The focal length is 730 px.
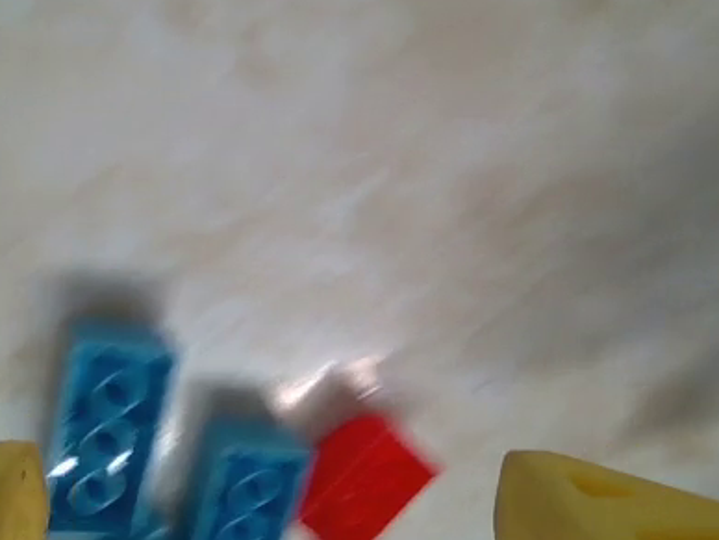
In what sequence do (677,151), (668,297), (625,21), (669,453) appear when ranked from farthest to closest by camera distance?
(669,453) > (668,297) > (677,151) > (625,21)

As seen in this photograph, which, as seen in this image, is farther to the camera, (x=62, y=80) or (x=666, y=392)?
(x=666, y=392)

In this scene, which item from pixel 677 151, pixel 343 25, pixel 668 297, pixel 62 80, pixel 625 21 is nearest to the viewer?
pixel 62 80

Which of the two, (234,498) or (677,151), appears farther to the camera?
(677,151)

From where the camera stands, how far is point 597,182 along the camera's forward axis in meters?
0.29

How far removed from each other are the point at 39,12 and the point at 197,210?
7.6 cm

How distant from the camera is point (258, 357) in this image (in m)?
0.25

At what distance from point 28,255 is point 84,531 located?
0.281ft

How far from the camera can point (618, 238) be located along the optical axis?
1.009 feet

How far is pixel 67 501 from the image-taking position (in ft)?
0.70

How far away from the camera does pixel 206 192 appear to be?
22.9cm

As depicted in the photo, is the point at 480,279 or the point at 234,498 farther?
the point at 480,279

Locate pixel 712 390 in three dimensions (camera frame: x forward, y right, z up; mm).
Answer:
(359, 160, -54)

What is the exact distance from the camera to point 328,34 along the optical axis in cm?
23.0

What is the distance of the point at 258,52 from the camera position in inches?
8.74

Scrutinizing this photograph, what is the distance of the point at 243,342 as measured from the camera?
25.0 centimetres

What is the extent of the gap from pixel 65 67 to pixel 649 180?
227 millimetres

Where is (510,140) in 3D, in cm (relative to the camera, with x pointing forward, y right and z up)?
(27.2, 5.4, 4.8)

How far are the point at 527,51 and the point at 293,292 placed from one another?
0.391 feet

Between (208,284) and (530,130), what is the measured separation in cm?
13.1

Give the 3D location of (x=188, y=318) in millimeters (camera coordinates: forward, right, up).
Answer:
(238, -57, -16)

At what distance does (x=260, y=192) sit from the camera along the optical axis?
0.24 meters

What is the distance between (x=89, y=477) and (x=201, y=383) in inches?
1.92
